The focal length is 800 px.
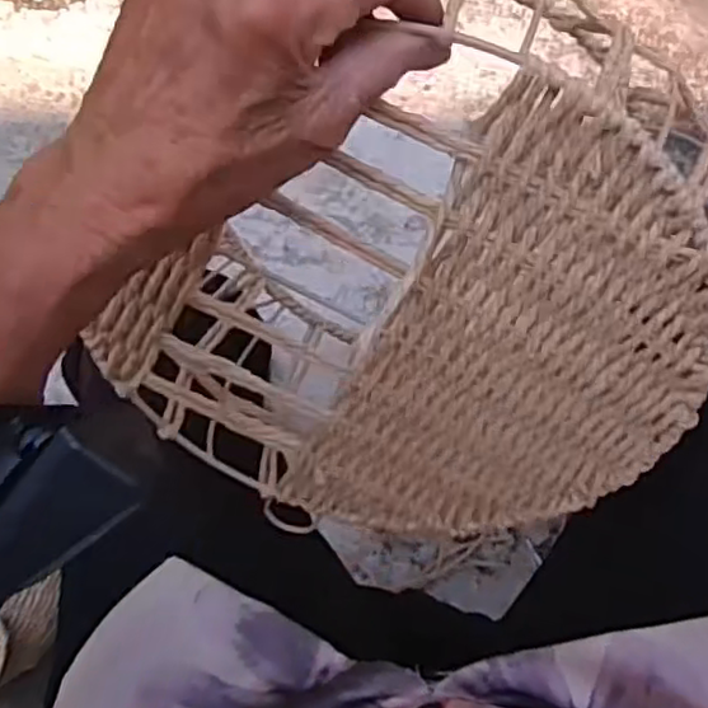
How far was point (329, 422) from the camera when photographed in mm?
402

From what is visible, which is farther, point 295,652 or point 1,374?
point 295,652

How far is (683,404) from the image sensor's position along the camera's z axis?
0.344 metres

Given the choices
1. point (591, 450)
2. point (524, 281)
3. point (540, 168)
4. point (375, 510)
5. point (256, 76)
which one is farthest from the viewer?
point (375, 510)

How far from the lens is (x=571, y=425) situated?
0.368 meters

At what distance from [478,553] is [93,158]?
30.46 inches

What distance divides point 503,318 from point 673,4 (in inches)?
46.66

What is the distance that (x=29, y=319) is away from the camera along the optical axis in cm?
24.8

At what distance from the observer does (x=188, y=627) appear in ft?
1.483

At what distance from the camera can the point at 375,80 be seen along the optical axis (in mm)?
250

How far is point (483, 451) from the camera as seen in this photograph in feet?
1.289

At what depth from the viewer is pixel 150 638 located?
0.451 meters

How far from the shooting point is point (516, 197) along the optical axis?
0.952 ft

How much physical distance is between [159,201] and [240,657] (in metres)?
0.296

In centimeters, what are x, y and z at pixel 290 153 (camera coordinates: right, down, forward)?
(-1.9, -6.2, 24.2)

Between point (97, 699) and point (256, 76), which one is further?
point (97, 699)

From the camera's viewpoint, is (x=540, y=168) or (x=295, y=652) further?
(x=295, y=652)

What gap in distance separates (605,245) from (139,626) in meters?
0.318

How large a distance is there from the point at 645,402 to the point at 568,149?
13.3cm

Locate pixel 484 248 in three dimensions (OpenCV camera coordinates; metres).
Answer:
(0.052, -0.042, 0.310)

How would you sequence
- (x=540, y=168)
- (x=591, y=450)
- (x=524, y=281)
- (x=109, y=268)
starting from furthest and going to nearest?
(x=591, y=450)
(x=524, y=281)
(x=540, y=168)
(x=109, y=268)

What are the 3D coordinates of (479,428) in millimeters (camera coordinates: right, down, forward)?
(61, 35, 382)

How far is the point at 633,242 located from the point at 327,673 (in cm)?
29.1
